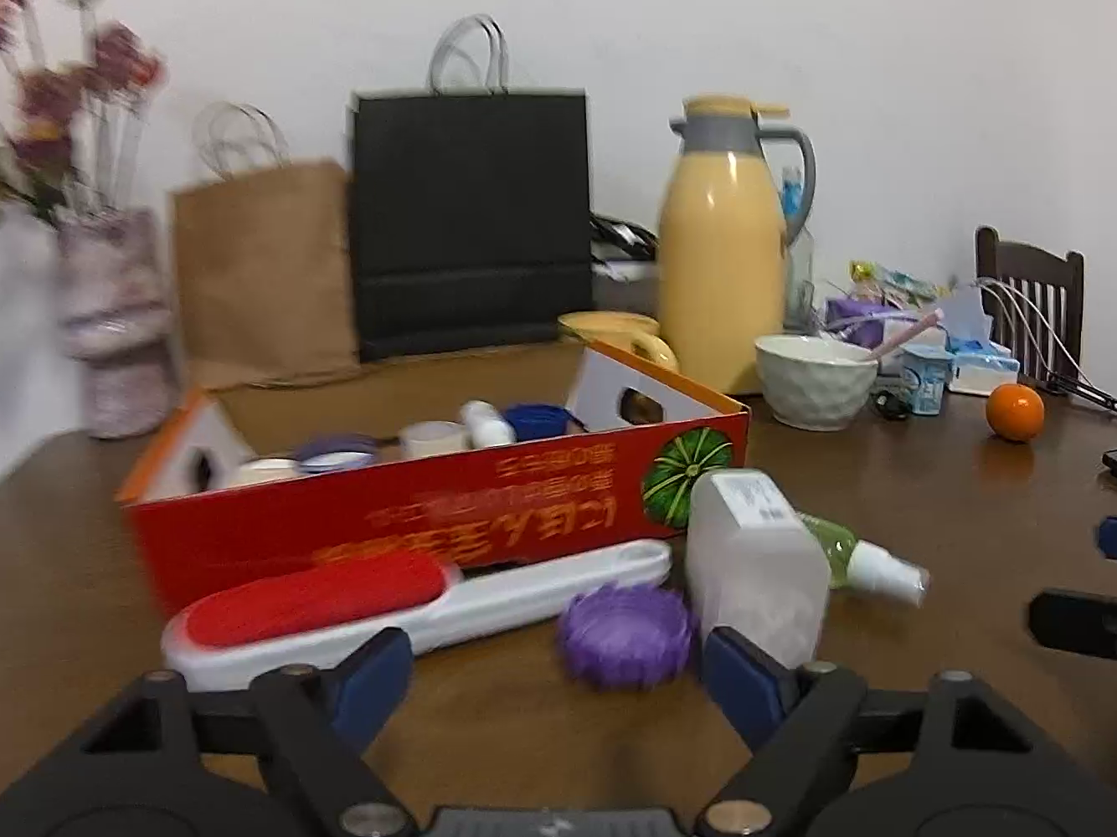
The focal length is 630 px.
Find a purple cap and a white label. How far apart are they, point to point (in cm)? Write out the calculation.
Purple cap: at (620, 637), depth: about 23.6 cm
White label: at (754, 501), depth: about 24.6 cm
Offset in the image plane: about 7.6 cm
Depth offset = 24.6 - 23.6 = 1.0 cm
Distance = sqrt(offset in the image plane^2 + depth offset^2) = sqrt(7.6^2 + 1.0^2) = 7.7 cm
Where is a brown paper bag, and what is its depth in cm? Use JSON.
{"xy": [261, 240], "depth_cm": 57.6}
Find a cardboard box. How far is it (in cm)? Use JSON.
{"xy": [610, 482], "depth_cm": 31.9}
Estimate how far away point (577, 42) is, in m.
0.641
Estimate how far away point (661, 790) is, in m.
0.190
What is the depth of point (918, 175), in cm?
86.3
